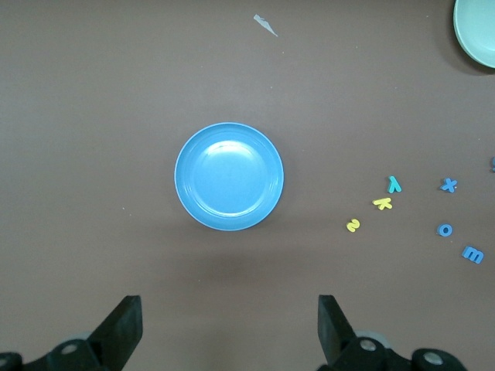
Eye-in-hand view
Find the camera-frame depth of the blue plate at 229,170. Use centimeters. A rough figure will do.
56 cm

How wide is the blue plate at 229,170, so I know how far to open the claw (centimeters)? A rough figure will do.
20 cm

